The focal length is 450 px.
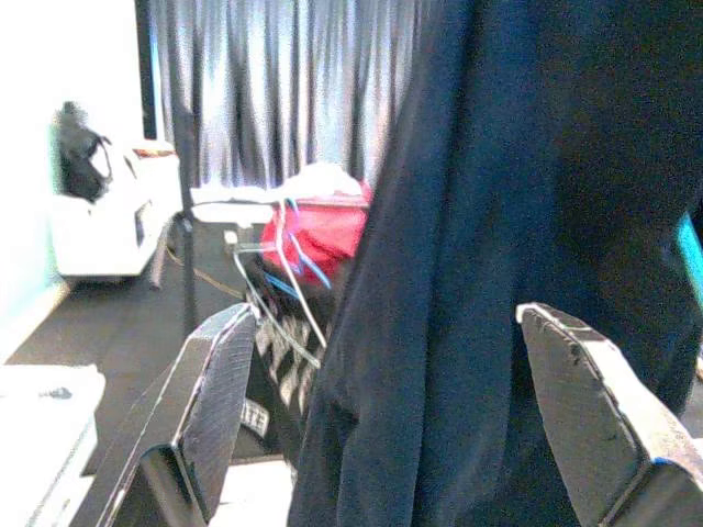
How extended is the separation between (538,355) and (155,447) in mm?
80

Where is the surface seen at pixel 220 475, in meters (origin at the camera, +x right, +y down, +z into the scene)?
(-0.024, 0.041, 0.083)

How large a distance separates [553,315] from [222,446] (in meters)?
0.07

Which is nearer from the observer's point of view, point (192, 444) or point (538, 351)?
point (192, 444)

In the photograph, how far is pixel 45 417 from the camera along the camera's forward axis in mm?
907

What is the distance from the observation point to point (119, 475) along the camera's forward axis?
6.3 cm

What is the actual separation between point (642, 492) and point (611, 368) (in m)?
0.02

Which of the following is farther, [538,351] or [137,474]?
[538,351]

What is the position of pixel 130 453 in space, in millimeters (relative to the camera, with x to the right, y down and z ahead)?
(-33, 29, 65)

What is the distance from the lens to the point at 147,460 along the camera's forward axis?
6.5 centimetres

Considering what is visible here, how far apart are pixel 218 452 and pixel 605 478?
0.07 meters

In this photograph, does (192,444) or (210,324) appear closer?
(192,444)

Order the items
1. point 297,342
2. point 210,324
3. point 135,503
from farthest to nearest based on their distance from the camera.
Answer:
point 297,342
point 210,324
point 135,503

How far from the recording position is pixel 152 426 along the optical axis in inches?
2.75

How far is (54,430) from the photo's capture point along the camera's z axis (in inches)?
35.23

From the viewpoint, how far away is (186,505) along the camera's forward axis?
72mm

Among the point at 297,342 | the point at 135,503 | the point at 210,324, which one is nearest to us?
the point at 135,503

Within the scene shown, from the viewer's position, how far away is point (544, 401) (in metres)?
0.10

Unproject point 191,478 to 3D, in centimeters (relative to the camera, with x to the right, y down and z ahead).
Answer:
(-2.6, 3.6, 7.2)

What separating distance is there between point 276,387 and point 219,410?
0.79 metres

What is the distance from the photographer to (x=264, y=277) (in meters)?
0.81

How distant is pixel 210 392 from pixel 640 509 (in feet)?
0.24

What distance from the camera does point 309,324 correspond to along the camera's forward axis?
78.6cm
